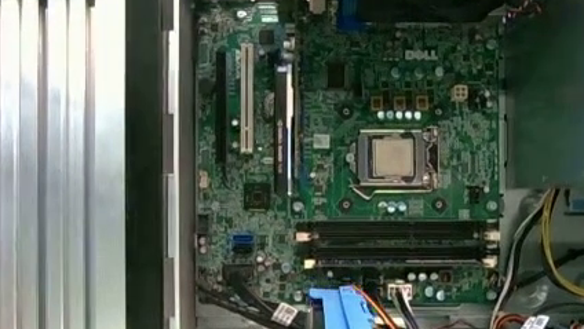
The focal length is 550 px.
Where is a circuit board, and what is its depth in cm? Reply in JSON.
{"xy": [386, 161], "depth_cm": 43.5}
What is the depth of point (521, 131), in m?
0.42
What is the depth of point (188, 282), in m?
0.41
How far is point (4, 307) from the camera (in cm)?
45.7
